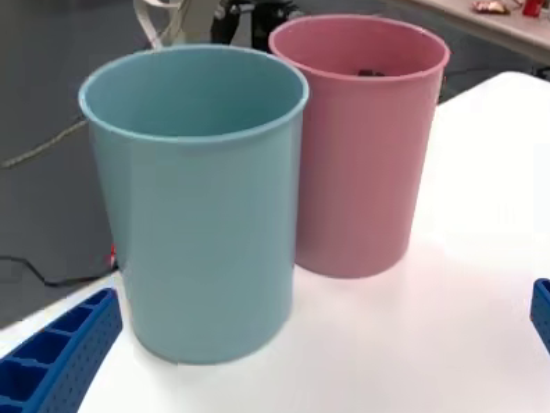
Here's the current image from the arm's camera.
- the blue bin at <200, 175> - width (inches): 5.6
- the blue bin at <200, 175> estimated length (inches): 10.4
- the blue bin at <200, 175> observed depth (inches): 13.7
